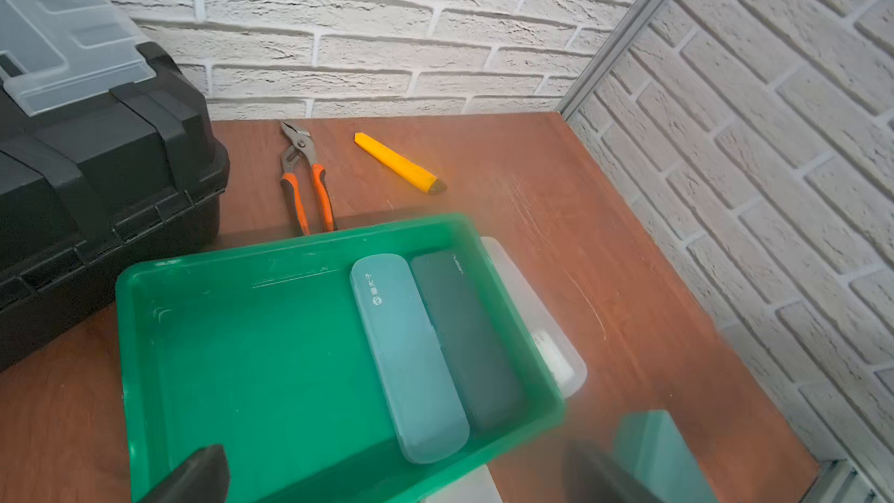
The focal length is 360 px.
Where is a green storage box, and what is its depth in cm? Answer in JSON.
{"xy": [249, 370], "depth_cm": 34.7}
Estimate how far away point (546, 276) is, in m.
0.544
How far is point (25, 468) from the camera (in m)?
0.273
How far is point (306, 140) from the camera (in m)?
0.509
